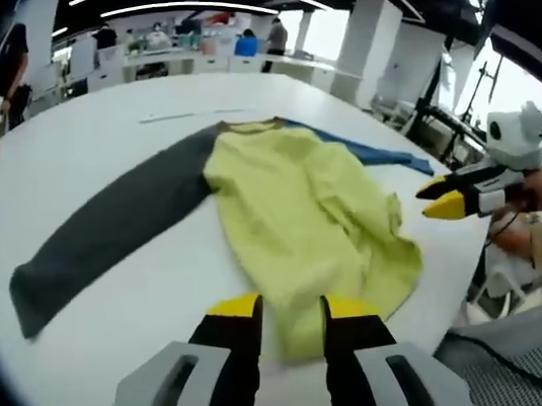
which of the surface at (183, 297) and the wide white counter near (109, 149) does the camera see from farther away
That would be the wide white counter near (109, 149).
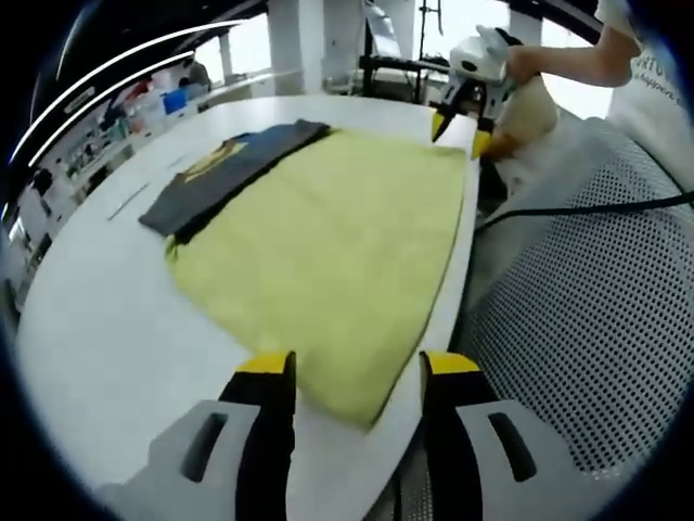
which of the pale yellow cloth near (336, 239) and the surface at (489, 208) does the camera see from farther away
That would be the surface at (489, 208).
